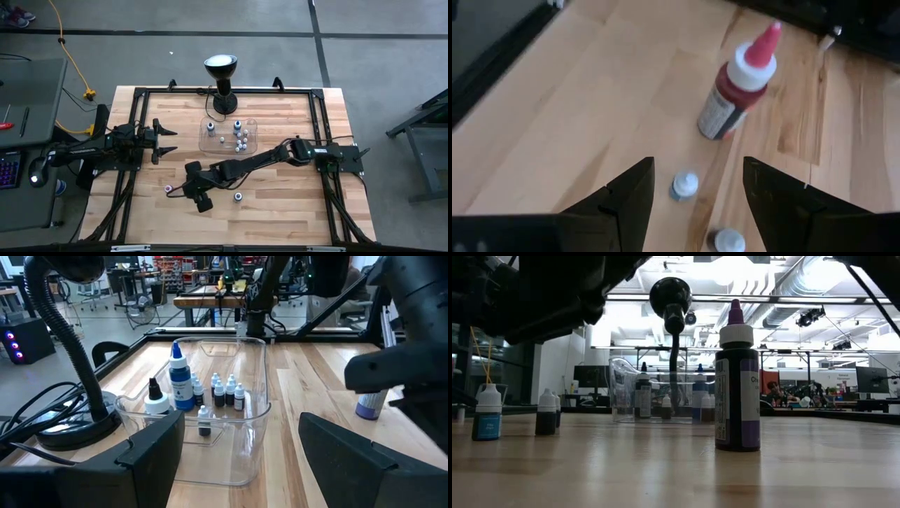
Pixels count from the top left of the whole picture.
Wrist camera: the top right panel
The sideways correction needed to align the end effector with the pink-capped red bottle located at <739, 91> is 2.7 cm right.
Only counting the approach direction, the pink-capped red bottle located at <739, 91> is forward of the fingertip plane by 4.6 cm.
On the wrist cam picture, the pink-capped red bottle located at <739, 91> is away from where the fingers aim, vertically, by 2.6 cm up.
